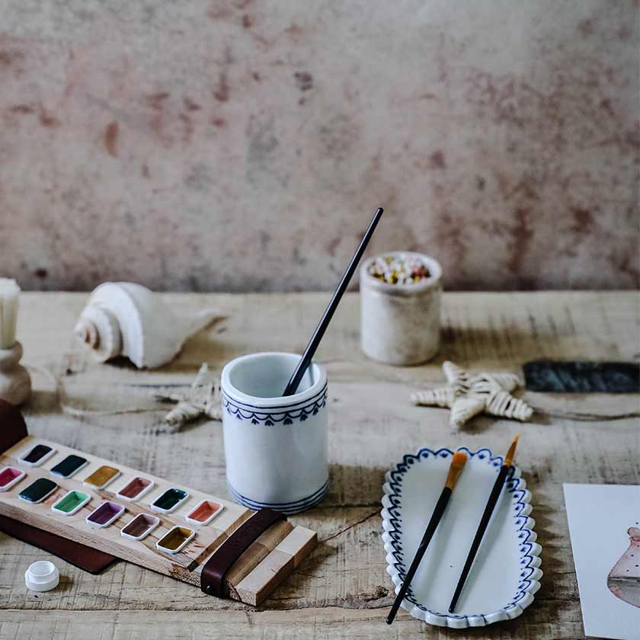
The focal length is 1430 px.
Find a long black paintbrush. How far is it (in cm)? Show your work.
Location: (331, 308)
Edges: (287, 395), (380, 208)
Apparent size = √((380 − 287)² + (395 − 208)²) = 209 px
Actual size ≈ 15.0 cm
Distance = focal length × actual size ÷ apparent size = 1430 × 15.0 ÷ 209 = 102.6 cm
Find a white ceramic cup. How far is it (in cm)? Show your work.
Location: (275, 433)
Edges: (264, 352), (284, 512)
Apparent size = √((284 − 264)² + (512 − 352)²) = 161 px
Actual size ≈ 11.8 cm
Distance = focal length × actual size ÷ apparent size = 1430 × 11.8 ÷ 161 = 104.8 cm
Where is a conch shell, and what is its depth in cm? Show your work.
Location: (136, 325)
Edges: (77, 321), (222, 316)
Apparent size = √((222 − 77)² + (321 − 316)²) = 145 px
Actual size ≈ 12.7 cm
Distance = focal length × actual size ÷ apparent size = 1430 × 12.7 ÷ 145 = 125.2 cm
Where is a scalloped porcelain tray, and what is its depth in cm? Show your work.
Location: (454, 537)
Edges: (416, 455), (503, 619)
Apparent size = √((503 − 416)² + (619 − 455)²) = 186 px
Actual size ≈ 13.3 cm
Distance = focal length × actual size ÷ apparent size = 1430 × 13.3 ÷ 186 = 102.3 cm
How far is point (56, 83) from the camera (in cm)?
131.8
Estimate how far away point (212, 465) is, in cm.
112.1
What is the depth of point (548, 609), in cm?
96.6
